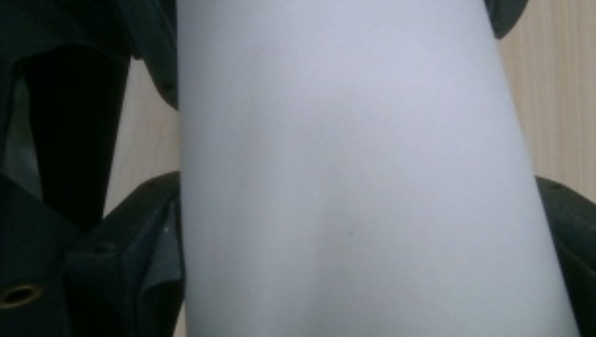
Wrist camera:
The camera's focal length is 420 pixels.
The distance from the camera to the spot at (158, 10) exceeds that to the spot at (203, 197) by 3.3 centimetres.
Along the camera's viewing axis, the spot at (474, 236) is 6.1 centimetres out.
Of the spot at (189, 269) and the spot at (69, 51), the one in front from the camera's view is the spot at (189, 269).
The depth at the spot at (94, 94) is 24.0 centimetres.
The spot at (281, 139) appears at a camera distance of 6.3 centimetres.
The vector from the spot at (69, 51) to the spot at (94, 94) has a length of 2.6 centimetres.
